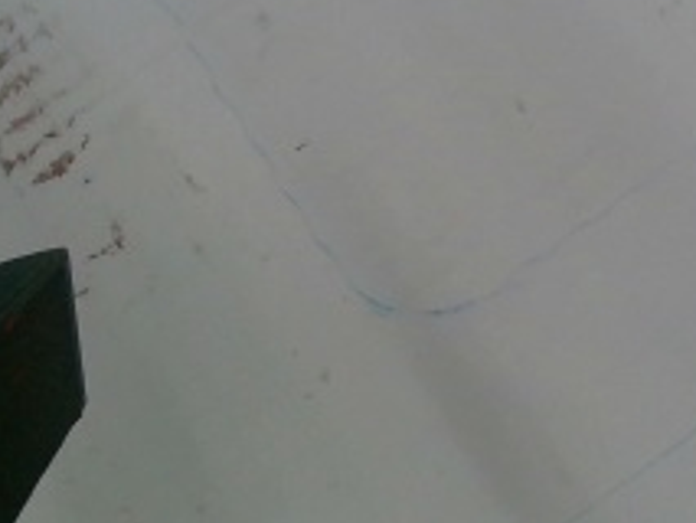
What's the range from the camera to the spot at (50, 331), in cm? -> 8.7
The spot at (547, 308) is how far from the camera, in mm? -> 230
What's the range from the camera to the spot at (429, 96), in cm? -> 23.9
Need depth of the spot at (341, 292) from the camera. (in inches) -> 9.2
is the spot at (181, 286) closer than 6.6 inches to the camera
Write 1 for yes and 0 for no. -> 0
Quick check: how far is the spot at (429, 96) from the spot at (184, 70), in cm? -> 8.5
